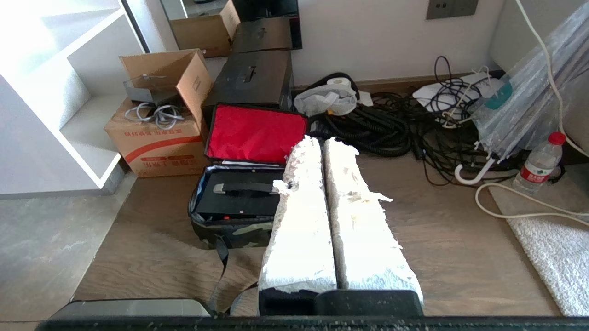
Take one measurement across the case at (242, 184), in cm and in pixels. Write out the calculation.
True span ≈ 41.8 cm
Edges: (226, 246), (263, 108)
Span in pixels = √((263 - 226)² + (246 - 108)²) = 143 px
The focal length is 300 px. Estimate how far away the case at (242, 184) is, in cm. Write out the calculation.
Depth = focal length × true span / span in pixels = 300 × 41.8 / 143 = 87.7 cm
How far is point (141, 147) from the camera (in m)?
0.987
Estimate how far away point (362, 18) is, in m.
1.115
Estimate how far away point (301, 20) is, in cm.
112.3
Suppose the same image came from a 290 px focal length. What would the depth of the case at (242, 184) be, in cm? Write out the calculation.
Depth = focal length × true span / span in pixels = 290 × 41.8 / 143 = 84.8 cm
